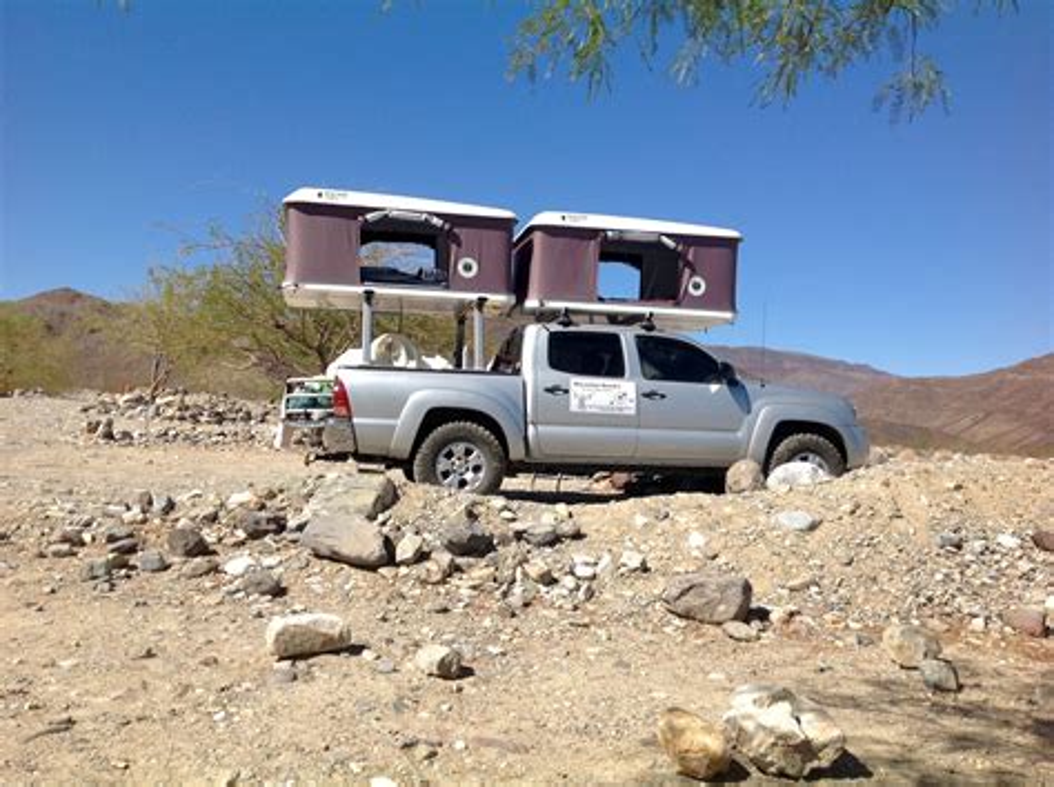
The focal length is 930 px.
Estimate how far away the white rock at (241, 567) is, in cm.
628.7
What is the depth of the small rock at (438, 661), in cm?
481.4
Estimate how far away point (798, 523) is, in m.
7.186
